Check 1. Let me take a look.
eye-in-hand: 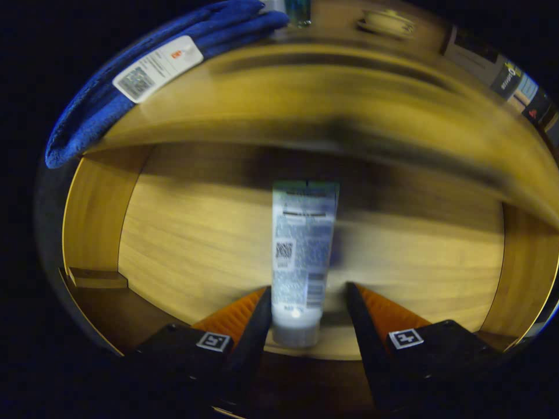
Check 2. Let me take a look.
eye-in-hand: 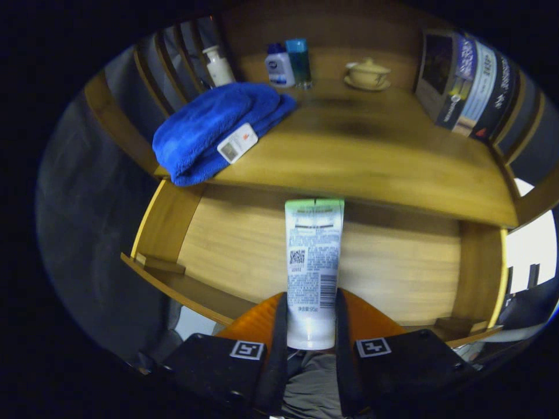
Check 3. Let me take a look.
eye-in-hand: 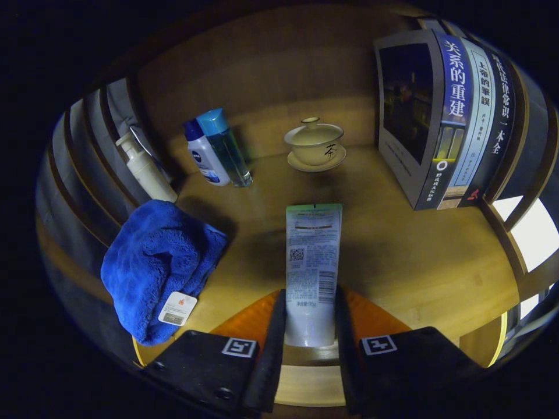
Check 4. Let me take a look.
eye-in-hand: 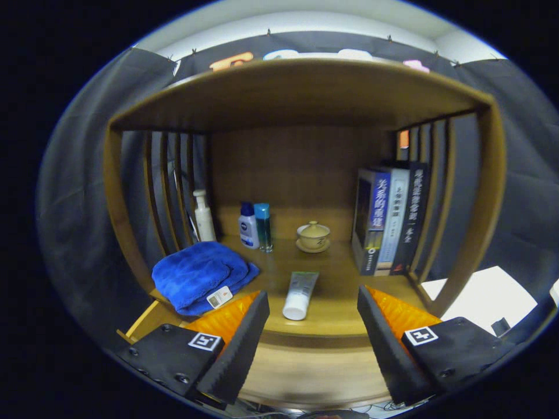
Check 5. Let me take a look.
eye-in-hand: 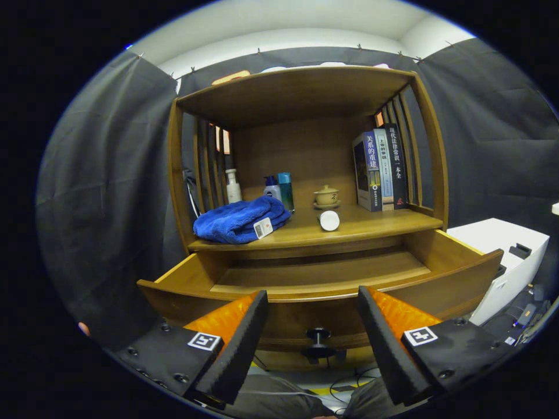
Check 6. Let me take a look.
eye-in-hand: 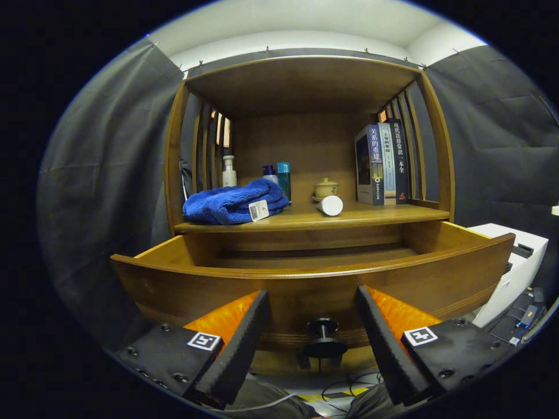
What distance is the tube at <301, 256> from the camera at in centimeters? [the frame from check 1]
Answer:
11.7
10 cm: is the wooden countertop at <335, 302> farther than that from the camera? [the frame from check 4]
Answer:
Yep.
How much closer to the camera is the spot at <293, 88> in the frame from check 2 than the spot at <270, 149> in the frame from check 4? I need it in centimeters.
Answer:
18.9
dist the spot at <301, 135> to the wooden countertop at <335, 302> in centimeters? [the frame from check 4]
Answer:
49.2
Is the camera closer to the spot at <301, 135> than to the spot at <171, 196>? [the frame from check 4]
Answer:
Nope.
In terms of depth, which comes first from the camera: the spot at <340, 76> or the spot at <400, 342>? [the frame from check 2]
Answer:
spot at <400, 342>
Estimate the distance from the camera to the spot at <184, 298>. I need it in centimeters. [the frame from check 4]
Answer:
27.0
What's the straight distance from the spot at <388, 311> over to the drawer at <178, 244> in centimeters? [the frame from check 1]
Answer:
18.6
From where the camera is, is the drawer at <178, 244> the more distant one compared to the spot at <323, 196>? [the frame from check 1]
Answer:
Yep.
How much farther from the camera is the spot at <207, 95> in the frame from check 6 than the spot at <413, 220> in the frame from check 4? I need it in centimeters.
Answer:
7.0
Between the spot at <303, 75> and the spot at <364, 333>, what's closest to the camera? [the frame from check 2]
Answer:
spot at <364, 333>
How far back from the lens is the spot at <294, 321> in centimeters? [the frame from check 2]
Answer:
11.2
